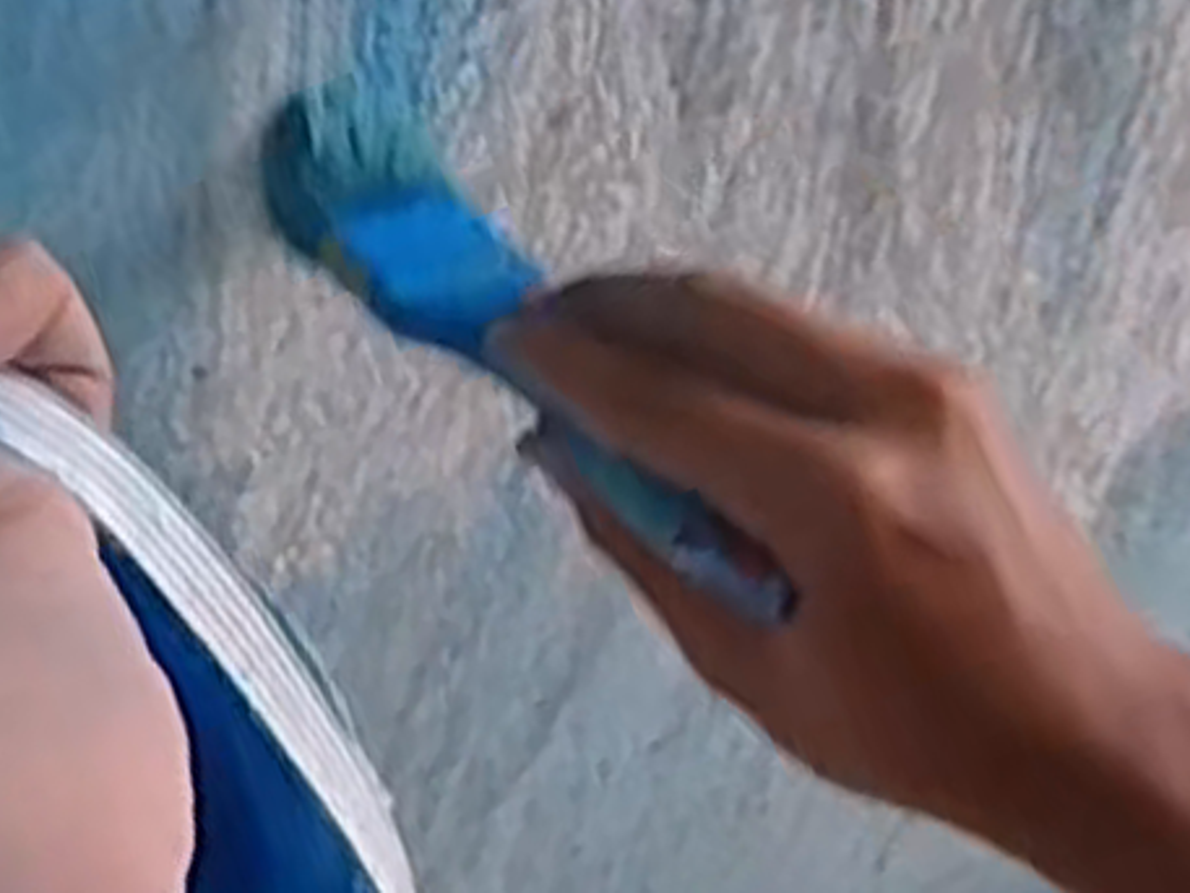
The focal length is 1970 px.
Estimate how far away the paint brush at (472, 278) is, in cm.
42.9
